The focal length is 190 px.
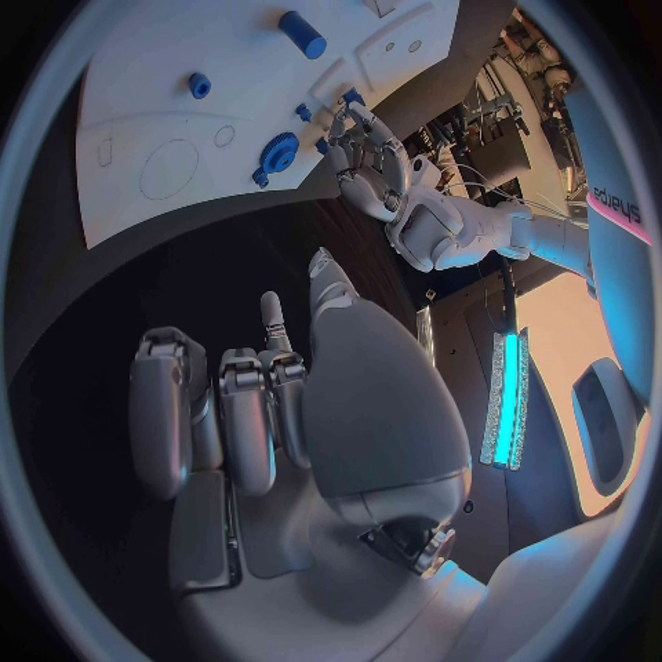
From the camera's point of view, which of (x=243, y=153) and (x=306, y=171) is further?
(x=306, y=171)

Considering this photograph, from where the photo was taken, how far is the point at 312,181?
0.413 meters

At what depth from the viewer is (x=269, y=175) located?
262mm

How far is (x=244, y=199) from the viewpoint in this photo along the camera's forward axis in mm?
278

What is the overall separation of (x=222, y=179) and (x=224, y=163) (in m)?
0.027

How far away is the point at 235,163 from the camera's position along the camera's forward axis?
0.180m

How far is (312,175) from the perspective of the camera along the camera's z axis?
0.385m

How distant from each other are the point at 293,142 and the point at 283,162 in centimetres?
2.6

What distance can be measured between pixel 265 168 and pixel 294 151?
0.155ft

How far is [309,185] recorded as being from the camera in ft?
1.398

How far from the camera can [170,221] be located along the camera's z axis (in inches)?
6.82

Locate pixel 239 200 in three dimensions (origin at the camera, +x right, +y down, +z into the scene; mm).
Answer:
(-147, -177, 267)

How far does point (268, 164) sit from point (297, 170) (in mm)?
116

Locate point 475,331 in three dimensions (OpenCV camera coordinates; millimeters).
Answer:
(1589, 10, 1603)

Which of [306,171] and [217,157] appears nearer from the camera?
[217,157]

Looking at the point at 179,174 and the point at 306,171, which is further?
the point at 306,171

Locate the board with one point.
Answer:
(153,98)

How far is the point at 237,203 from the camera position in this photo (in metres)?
0.271
